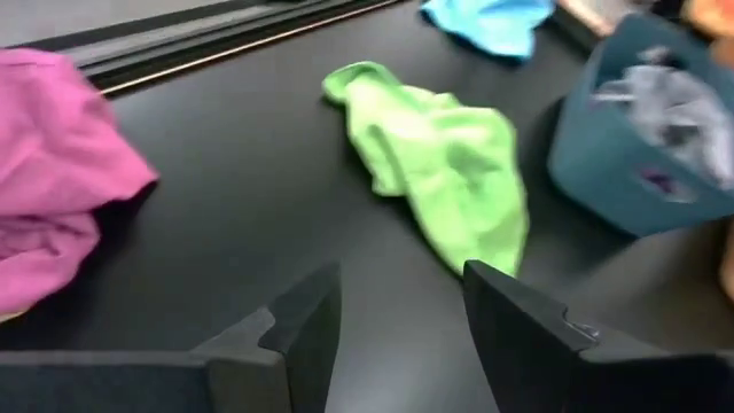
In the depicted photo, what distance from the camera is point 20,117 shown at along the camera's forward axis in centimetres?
23.1

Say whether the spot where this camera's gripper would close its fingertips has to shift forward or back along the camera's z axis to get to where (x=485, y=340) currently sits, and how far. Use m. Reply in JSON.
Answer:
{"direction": "back", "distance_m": 0.019}

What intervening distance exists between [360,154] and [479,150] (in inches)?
4.83

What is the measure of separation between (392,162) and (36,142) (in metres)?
0.260

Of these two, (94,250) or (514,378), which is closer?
(514,378)

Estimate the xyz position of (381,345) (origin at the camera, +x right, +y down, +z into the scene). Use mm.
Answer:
(9, 109, 298)

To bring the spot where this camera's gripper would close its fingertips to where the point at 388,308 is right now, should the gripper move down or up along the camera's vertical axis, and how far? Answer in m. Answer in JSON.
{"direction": "down", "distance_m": 0.064}

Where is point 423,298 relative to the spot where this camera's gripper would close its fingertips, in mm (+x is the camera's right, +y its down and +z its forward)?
(37, 59, 219)

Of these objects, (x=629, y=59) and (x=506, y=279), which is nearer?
(x=506, y=279)

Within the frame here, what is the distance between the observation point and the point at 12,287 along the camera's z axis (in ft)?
0.677

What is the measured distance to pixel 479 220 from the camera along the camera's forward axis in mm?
358

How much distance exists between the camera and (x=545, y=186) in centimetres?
44.5

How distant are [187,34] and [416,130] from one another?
25.9cm

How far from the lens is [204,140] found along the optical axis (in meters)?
0.342

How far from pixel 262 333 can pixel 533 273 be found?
1.204ft

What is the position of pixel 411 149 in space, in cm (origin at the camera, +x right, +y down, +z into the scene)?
(3.9, -5.7, 35.1)

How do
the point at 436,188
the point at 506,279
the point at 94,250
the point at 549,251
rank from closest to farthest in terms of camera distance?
the point at 506,279 → the point at 94,250 → the point at 436,188 → the point at 549,251

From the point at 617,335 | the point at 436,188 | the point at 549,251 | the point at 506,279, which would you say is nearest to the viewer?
the point at 617,335

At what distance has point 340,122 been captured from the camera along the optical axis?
40.0 centimetres

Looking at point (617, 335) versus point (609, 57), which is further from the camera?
point (609, 57)

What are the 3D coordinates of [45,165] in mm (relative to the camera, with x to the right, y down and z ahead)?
(-199, -27, 225)

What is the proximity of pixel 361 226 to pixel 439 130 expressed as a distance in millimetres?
134

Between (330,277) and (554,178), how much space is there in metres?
0.439

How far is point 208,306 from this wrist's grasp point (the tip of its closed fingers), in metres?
0.217

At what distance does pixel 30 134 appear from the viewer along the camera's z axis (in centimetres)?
22.9

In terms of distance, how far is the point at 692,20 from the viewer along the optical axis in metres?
0.523

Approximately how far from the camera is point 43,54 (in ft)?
0.926
